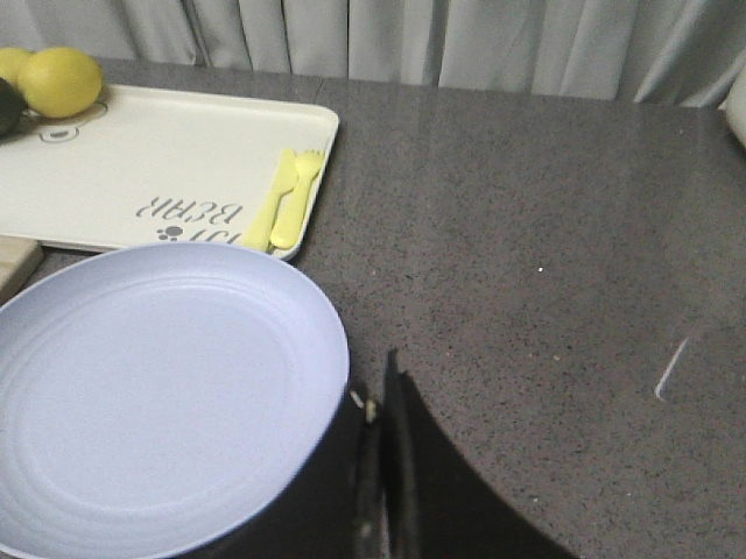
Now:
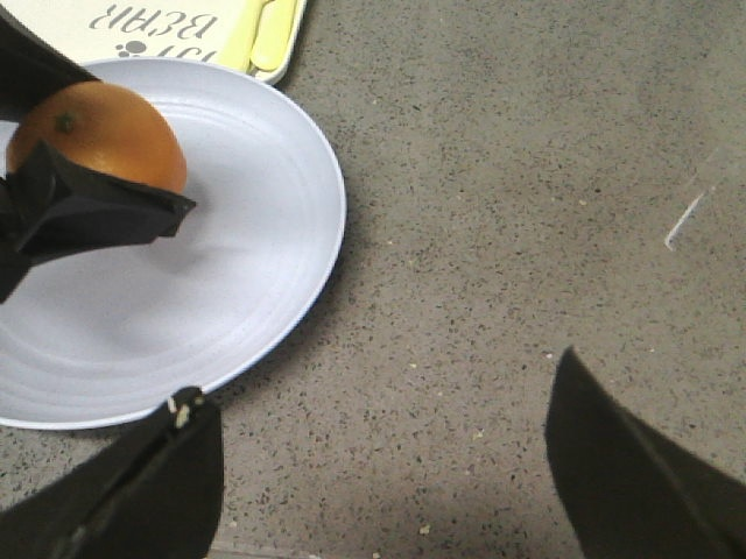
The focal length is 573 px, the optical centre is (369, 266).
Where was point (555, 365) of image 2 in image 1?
[541, 509]
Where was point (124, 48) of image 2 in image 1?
[163, 232]
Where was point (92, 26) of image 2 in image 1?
[138, 214]
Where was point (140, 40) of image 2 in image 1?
[177, 225]
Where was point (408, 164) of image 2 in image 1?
[403, 325]
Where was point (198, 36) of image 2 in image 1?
[226, 222]
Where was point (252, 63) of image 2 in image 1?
[271, 243]
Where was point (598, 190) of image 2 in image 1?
[569, 347]
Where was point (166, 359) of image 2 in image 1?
[185, 505]
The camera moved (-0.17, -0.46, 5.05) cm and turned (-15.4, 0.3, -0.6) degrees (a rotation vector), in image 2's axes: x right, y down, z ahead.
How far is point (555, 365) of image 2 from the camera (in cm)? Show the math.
Same point in image 1: (541, 509)
Lens distortion: small
With the camera's turn undone = (541, 509) rotated by (15.4, -0.3, 0.6) degrees = (524, 344)
Parallax in x = 524 - 555 = -31 px
Pixels from centre = 524 - 369 = 155 px
Depth = (focal length * move right - pixels from centre * move ahead) / parallax = (573 * (-0.17) - 155 * 5.05) / (-31) = (-97.41 - 782.75) / (-31) = -880.16 / (-31) = 28.4 cm
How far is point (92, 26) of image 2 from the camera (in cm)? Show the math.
Same point in image 1: (138, 214)
Lens distortion: small
With the camera's turn undone = (138, 214) rotated by (15.4, -0.3, 0.6) degrees = (121, 48)
Parallax in x = 121 - 92 = 29 px
Pixels from centre = 121 - 369 = -248 px
Depth = (focal length * move right - pixels from centre * move ahead) / parallax = (573 * (-0.17) - (-248) * 5.05) / 29 = (-97.41 - (-1252.4)) / 29 = 1154.99 / 29 = 39.8 cm
